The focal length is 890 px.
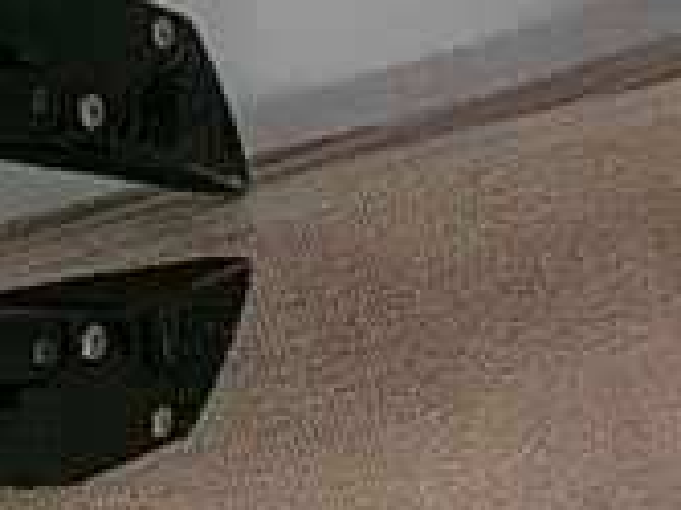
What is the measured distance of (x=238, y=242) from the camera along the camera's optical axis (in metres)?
0.21

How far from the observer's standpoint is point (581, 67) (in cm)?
23.9

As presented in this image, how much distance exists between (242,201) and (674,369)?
127 mm

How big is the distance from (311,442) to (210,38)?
100 mm

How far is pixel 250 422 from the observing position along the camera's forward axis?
0.716 ft

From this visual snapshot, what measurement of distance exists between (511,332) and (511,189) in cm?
3.7

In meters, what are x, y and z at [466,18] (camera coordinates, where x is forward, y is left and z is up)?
(0.234, -0.034, 0.063)

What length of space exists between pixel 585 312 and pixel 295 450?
0.267 ft

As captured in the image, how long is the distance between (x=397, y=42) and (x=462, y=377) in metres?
0.09

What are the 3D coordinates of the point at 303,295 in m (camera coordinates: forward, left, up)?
(0.216, 0.008, -0.010)

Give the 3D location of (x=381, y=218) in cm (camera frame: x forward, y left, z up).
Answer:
(21.7, -1.0, 0.9)

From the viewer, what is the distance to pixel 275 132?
230mm

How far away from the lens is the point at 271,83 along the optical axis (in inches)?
8.97

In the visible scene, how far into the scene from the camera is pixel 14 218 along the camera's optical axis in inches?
8.72

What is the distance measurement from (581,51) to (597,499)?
0.417ft

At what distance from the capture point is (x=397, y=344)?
22.3 centimetres

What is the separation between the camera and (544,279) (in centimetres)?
22.7

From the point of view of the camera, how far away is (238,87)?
0.23 metres
